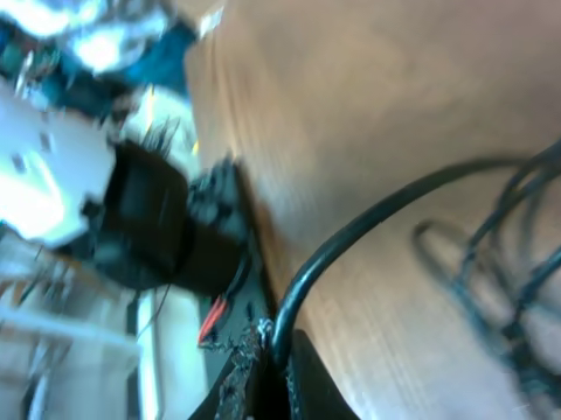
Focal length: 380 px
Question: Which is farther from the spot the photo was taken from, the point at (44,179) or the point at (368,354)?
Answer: the point at (368,354)

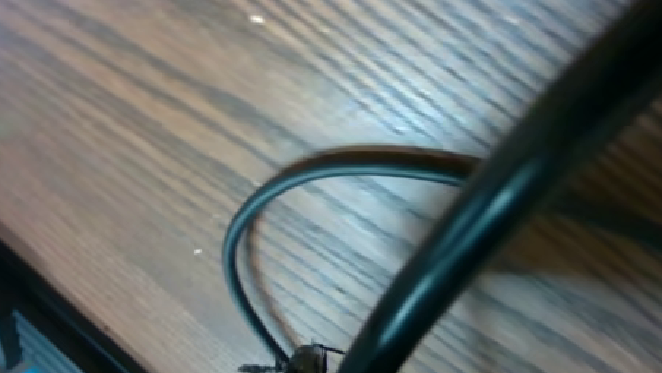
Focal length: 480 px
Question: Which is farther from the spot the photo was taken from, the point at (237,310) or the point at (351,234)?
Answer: the point at (237,310)

